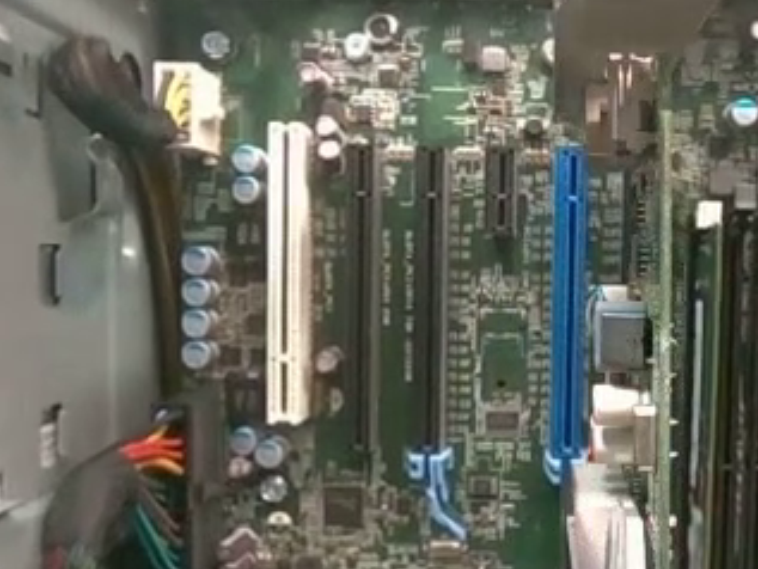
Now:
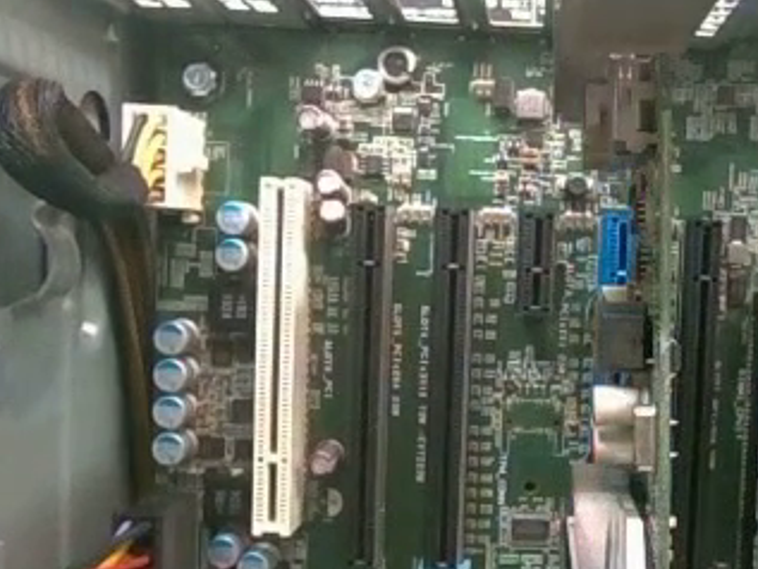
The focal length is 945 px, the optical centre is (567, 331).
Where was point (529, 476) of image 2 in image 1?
[500, 375]
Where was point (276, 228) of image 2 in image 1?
[282, 166]
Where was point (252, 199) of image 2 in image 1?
[261, 143]
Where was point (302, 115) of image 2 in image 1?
[302, 71]
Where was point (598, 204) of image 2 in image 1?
[553, 142]
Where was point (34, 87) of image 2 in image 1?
[88, 42]
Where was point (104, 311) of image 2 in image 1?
[139, 238]
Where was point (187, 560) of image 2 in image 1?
[213, 450]
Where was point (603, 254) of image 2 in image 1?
[558, 184]
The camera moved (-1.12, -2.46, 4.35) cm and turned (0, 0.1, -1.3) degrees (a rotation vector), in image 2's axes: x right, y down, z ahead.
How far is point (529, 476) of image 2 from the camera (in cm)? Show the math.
Same point in image 1: (500, 375)
Lens distortion: small
Without the rotation = (500, 375) rotated by (0, -0.1, 1.3) degrees = (497, 373)
Disparity in y = 373 - 476 = -103 px
Pixels from centre = 373 - 331 = 42 px
Depth = (focal length * move down - pixels from centre * move ahead) / disparity = (945 * (-2.46) - 42 * 4.35) / (-103) = (-2324.7 - 182.7) / (-103) = -2507.4 / (-103) = 24.3 cm
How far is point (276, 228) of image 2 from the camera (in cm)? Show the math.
Same point in image 1: (282, 166)
Lens distortion: small
Without the rotation = (282, 166) rotated by (0, -0.1, 1.3) degrees = (284, 159)
Disparity in y = 159 - 228 = -69 px
Pixels from centre = 159 - 331 = -172 px
Depth = (focal length * move down - pixels from centre * move ahead) / disparity = (945 * (-2.46) - (-172) * 4.35) / (-69) = (-2324.7 - (-748.2)) / (-69) = -1576.5 / (-69) = 22.8 cm
